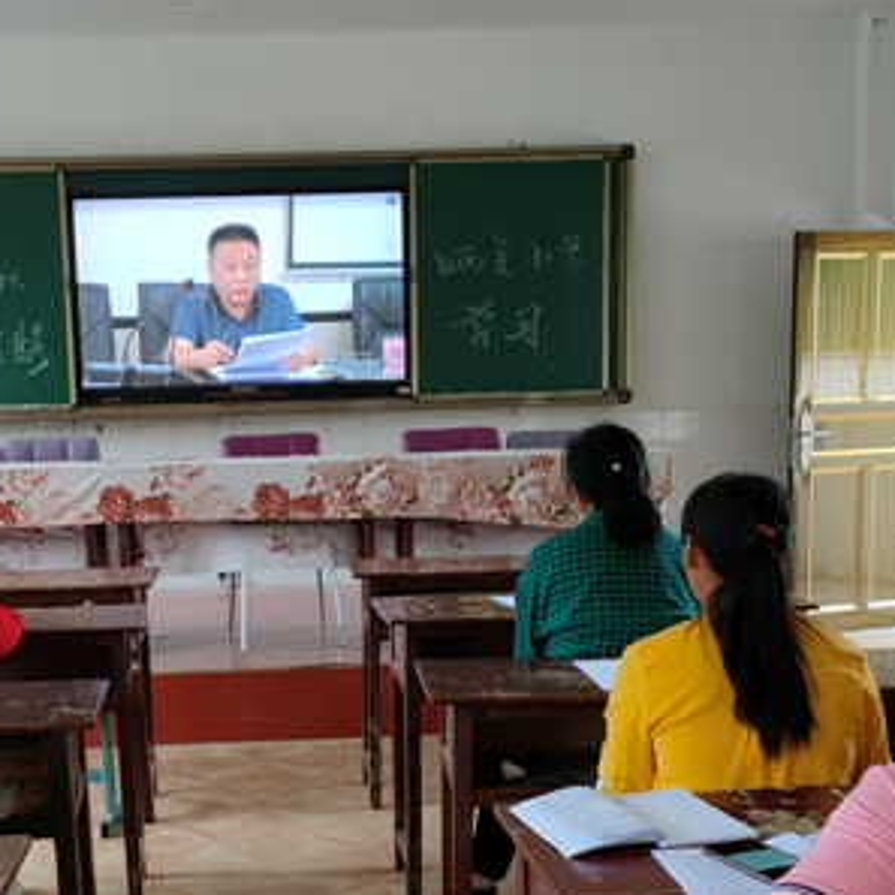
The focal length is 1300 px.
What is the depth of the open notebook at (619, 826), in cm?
149.1
